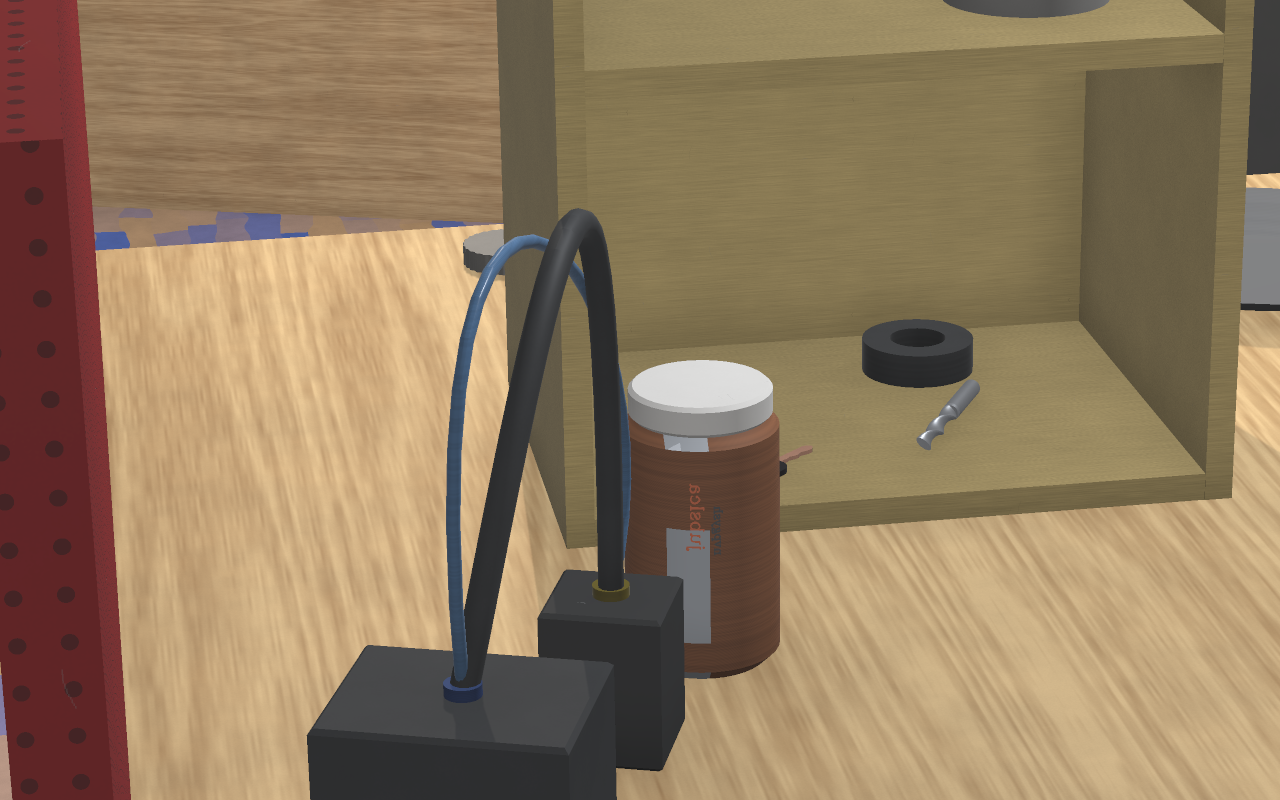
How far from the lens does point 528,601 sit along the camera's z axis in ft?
5.856

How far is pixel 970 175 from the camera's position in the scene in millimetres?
2079

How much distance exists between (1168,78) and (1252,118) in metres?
1.834

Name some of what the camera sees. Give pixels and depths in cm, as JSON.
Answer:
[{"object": "jar", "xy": [709, 506], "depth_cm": 165.8}]

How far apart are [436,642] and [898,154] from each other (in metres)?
0.487

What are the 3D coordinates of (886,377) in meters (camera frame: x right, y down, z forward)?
(0.140, -0.013, 2.024)

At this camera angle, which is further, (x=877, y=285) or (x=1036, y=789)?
(x=877, y=285)

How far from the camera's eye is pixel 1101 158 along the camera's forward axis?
80.61 inches

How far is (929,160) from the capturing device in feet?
6.796

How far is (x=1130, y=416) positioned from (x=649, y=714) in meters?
0.481

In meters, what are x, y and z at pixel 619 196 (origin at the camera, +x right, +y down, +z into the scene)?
(-0.012, -0.117, 2.049)

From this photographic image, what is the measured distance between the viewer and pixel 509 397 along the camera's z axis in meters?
1.342

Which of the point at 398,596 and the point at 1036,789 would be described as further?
the point at 398,596

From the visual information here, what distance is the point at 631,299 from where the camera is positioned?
6.799 ft

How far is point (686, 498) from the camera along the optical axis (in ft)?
5.438

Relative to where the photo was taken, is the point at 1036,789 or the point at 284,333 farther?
the point at 284,333

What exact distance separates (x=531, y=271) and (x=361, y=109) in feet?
8.544

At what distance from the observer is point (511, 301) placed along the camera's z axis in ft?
6.660
